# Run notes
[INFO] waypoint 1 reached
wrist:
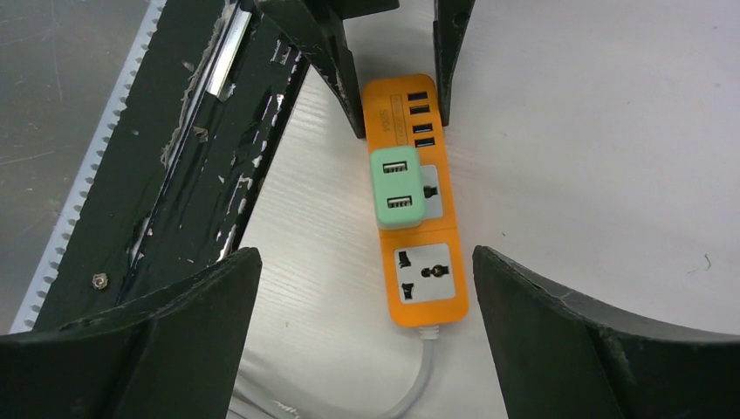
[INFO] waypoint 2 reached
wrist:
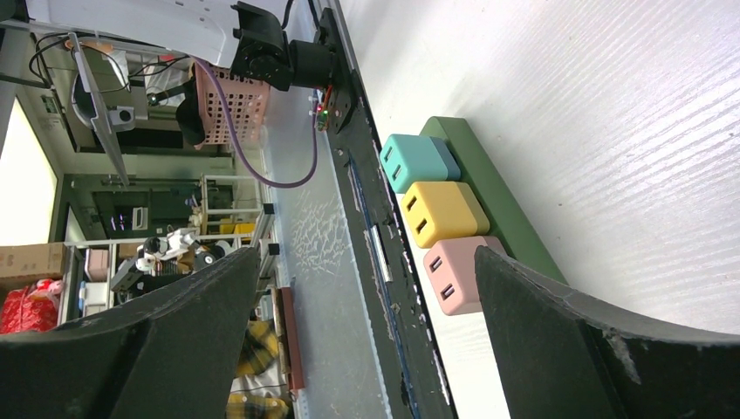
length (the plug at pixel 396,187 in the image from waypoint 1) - 0.041 m
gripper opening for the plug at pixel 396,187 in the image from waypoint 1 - 0.025 m
